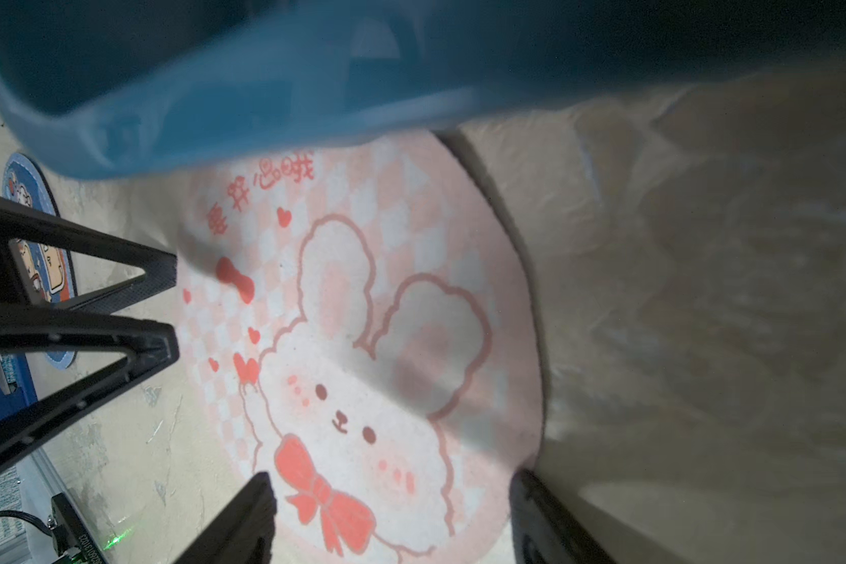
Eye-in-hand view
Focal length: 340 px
on the wrist cam picture how far up or down is the bunny coaster at pixel column 356, row 324 from where the fingers aim
(in centimeters) Return JSON. Count up as positive. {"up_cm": 2.9}
Suppose you drive the end effector forward by 2 cm. Would you still come up short of the bunny coaster at pixel column 356, row 324? Return JSON. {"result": true}
How should I move, left or right, to get my gripper in line with the bunny coaster at pixel column 356, row 324? Return JSON. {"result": "left"}
